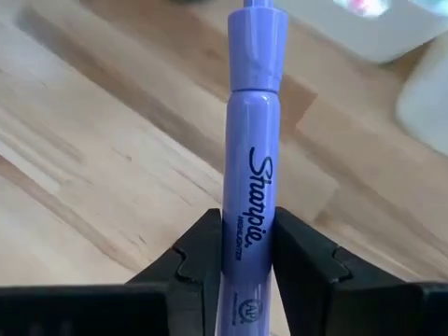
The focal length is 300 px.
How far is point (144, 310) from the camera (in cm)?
3.6
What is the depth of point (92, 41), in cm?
23.4
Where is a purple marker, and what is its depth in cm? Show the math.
Pixel: (250, 188)
Edge pixels: (225, 167), (276, 169)
Apparent size = √((276 - 225)² + (169 - 167)²) = 51 px
True size ≈ 1.5 cm
Depth = focal length · true size / apparent size = 300 · 1.5 / 51 = 8.8 cm
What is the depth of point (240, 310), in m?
0.090
